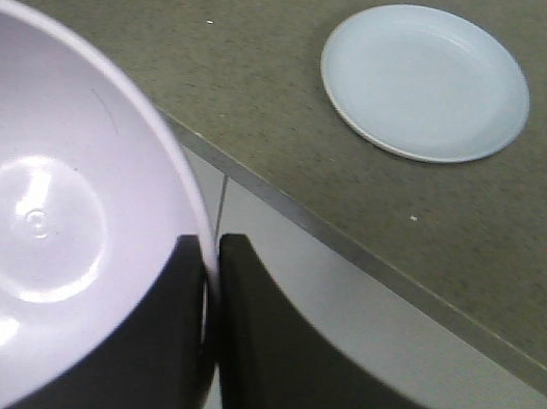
Input: Measure the plate seen at column 423, row 83 to the bowl seen at column 16, row 212, straight line. Roughly is fine.
Output: Approximately 526 mm.
Input: Before I do anything, I need to know how wide the plate seen at column 423, row 83 is. Roughly is fine.
Output: Approximately 223 mm.
Input: Which is at less depth: the plate seen at column 423, row 83 or the bowl seen at column 16, row 212?
Output: The bowl.
